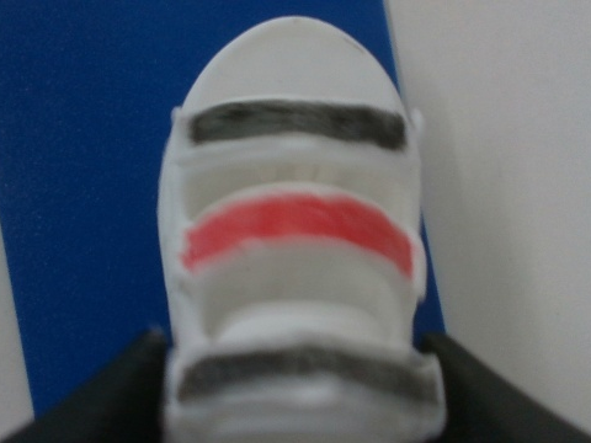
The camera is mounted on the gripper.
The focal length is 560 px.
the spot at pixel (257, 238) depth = 0.104 m
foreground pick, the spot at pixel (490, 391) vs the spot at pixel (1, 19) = the spot at pixel (490, 391)
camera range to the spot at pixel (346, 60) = 0.131 m
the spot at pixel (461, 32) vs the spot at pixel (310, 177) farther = the spot at pixel (461, 32)
